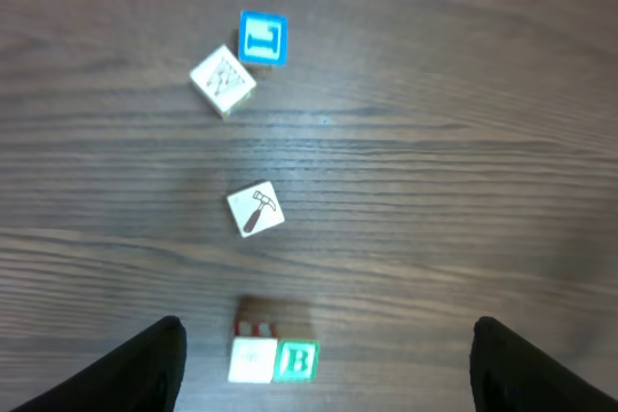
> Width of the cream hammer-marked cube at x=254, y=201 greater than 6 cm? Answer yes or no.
No.
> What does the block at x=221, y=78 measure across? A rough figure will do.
3 cm.
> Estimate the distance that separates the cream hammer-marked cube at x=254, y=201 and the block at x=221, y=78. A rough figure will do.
8 cm.
